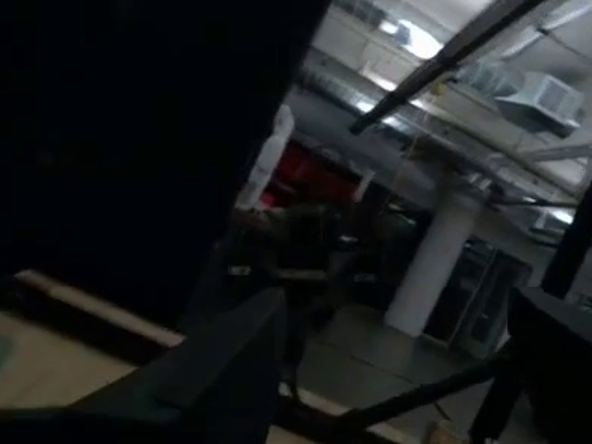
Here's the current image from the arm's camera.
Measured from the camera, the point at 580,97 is 3.593 m away.
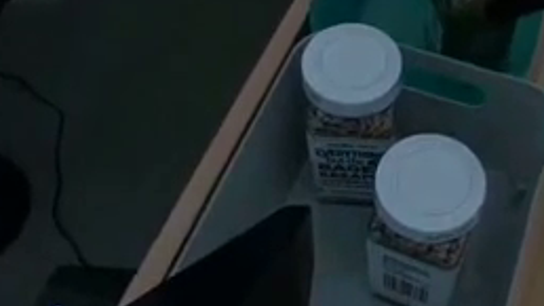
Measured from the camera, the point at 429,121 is 0.366 m away.
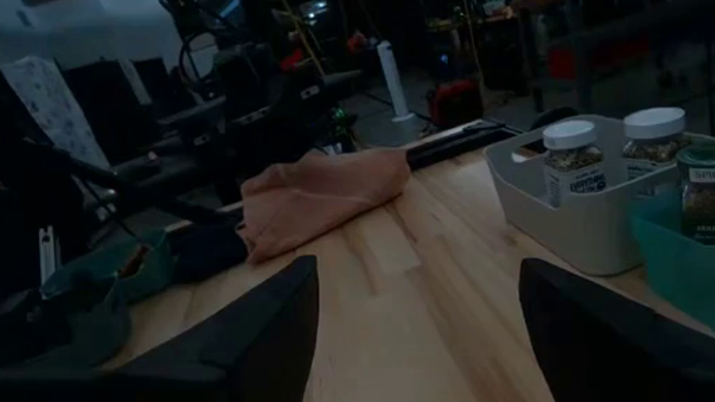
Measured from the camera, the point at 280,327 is 0.076 m away.
